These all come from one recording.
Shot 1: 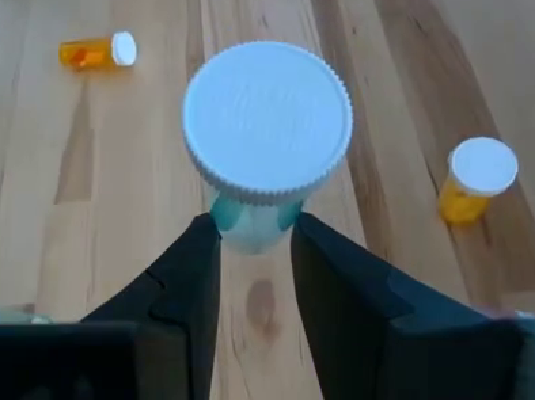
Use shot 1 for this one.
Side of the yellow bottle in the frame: right.
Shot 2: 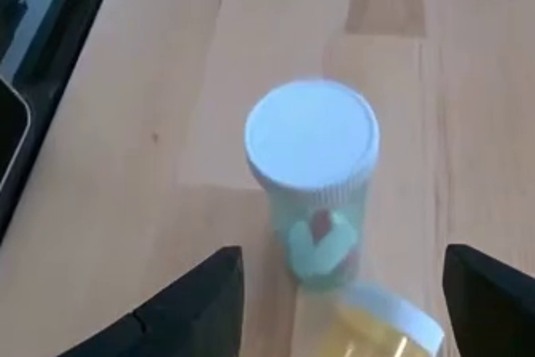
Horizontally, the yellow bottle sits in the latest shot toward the right.
